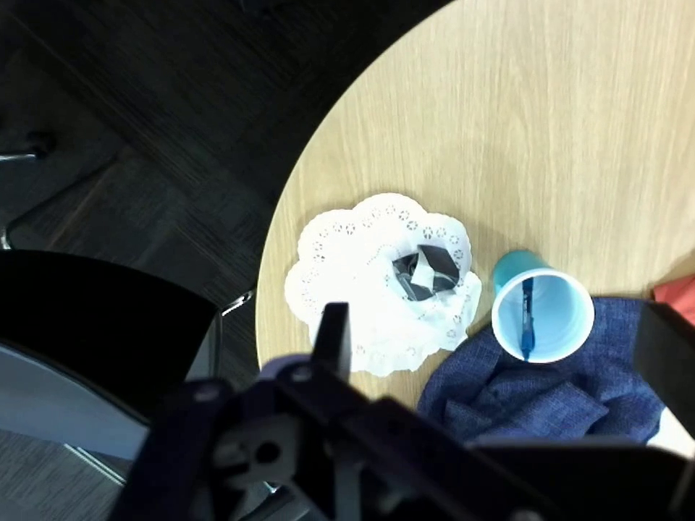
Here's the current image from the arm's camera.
Give the 3D distance separating the spot at pixel (187,435) and the spot at pixel (552,368).
Answer:
about 62.0 centimeters
Has the spot at pixel (455,314) got more than 30 centimeters of space between it and the camera?
Answer:
yes
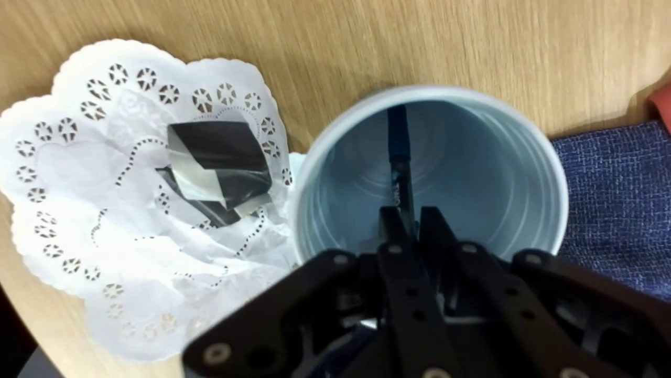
Give the 3D distance separating the spot at pixel (338,43) and the spot at pixel (373,272).
Answer:
about 15.1 centimeters
Has the spot at pixel (152,182) got more than 16 centimeters of space between it and the camera?
Answer:
yes
